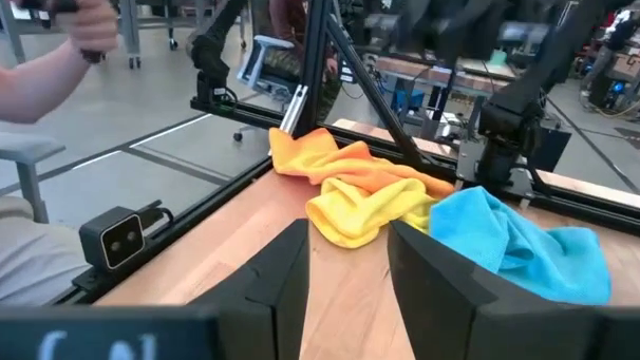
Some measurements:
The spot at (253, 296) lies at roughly 0.06 m from the camera.
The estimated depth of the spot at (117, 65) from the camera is 3.86 m.
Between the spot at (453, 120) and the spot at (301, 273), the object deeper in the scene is the spot at (453, 120).
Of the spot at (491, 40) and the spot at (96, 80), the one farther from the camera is the spot at (96, 80).
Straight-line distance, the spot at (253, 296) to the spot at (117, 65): 4.63 m.
